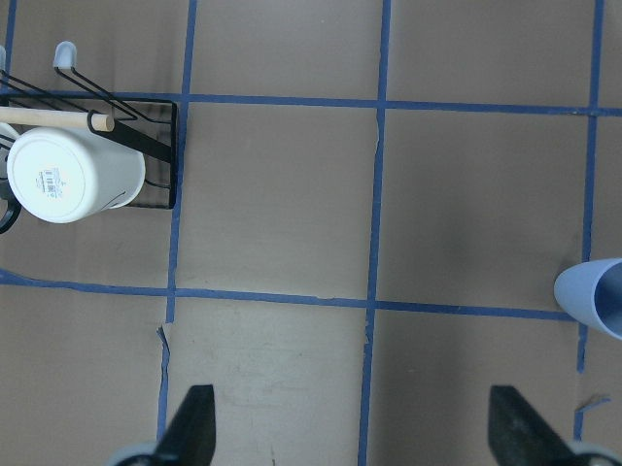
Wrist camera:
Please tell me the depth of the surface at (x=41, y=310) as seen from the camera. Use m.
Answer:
0.555
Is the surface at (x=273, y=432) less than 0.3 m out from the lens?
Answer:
no
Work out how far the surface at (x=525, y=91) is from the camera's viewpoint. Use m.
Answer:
0.524
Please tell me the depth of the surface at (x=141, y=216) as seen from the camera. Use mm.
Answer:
551
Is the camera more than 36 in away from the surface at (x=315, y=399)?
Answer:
no
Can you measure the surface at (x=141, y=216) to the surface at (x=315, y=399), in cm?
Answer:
30.4
